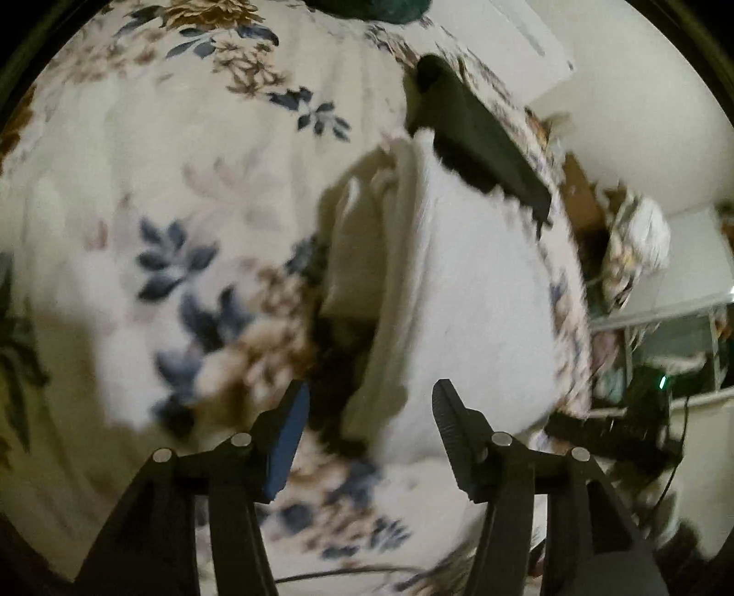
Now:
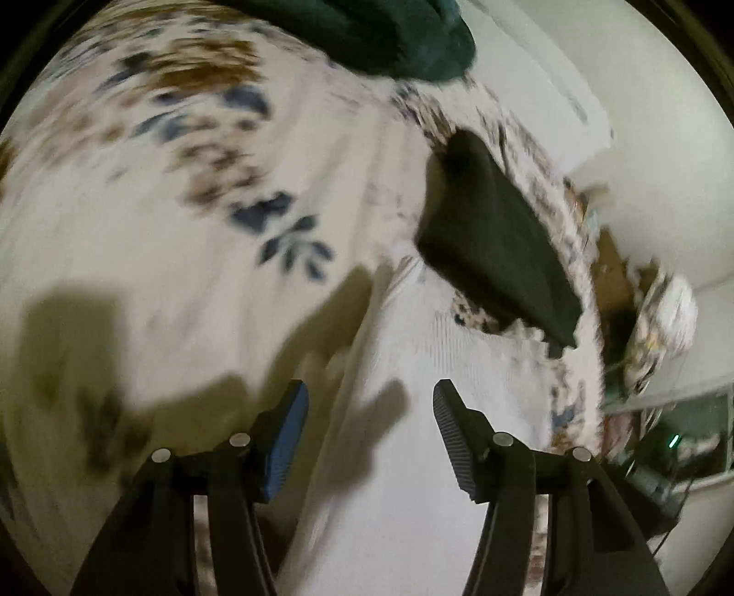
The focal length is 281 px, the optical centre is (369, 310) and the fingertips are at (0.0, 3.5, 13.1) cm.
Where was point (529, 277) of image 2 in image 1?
[501, 162]
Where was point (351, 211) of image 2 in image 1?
[356, 103]
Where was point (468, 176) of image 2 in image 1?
[439, 85]
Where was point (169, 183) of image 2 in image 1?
[217, 79]
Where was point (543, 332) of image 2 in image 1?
[519, 200]
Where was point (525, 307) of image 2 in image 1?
[502, 181]
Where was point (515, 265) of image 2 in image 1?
[490, 151]
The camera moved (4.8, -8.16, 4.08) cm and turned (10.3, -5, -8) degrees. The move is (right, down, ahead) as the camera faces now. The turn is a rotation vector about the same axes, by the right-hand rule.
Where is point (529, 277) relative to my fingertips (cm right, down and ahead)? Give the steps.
Same point in image 1: (501, 162)
Lens distortion: too large to triangulate
Estimated depth ≈ 28.9 cm
Right of the camera ≈ 18.7 cm
Down from the camera ≈ -3.8 cm
From the fingertips = (right, down, depth) - fingertips = (18.7, -3.8, 28.9) - (0.0, 3.5, 13.1) = (18.7, -7.3, 15.8) cm
If I closed now, would that point be between the fingertips? no
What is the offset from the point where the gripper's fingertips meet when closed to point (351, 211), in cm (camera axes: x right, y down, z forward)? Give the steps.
Same point in image 1: (356, 103)
Lens distortion: too large to triangulate
Estimated depth ≈ 21.4 cm
Right of the camera ≈ -1.4 cm
Down from the camera ≈ -7.9 cm
From the fingertips = (right, down, depth) - fingertips = (-1.4, -7.9, 21.4) - (0.0, 3.5, 13.1) = (-1.4, -11.4, 8.3) cm
If I closed now, would that point be between the fingertips? no
